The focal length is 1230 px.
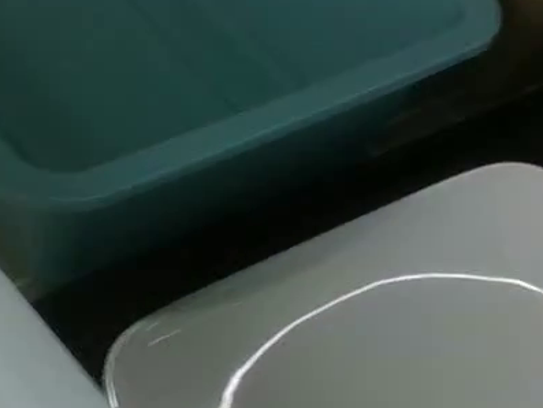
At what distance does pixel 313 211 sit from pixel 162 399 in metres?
0.124

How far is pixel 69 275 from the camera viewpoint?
46.7 centimetres

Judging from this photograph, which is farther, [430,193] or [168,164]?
[430,193]

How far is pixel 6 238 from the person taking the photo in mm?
455

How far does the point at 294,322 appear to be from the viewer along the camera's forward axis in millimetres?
470

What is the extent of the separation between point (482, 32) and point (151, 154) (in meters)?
0.155

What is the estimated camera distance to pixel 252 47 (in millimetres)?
598

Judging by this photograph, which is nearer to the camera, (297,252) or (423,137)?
(297,252)

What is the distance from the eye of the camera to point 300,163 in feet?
1.632

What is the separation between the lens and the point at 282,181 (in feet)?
1.654

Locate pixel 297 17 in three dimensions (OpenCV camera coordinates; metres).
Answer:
(0.012, -0.086, 0.583)

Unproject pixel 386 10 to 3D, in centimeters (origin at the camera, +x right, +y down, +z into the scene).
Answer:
(4.9, -8.2, 54.0)

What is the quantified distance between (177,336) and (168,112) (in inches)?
5.62

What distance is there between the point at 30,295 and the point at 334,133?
135 millimetres

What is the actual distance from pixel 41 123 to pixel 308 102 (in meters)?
0.149

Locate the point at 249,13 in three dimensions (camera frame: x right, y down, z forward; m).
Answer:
(-0.011, -0.092, 0.604)

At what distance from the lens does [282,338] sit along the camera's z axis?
0.464 meters

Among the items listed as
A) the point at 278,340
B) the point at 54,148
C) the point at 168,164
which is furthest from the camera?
the point at 54,148

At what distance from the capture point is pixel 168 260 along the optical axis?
1.600 ft

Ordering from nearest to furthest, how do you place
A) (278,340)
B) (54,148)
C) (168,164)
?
(168,164), (278,340), (54,148)

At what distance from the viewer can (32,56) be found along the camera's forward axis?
571 millimetres

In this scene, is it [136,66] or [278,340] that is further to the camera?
[136,66]

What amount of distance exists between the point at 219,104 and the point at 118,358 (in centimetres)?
16.9
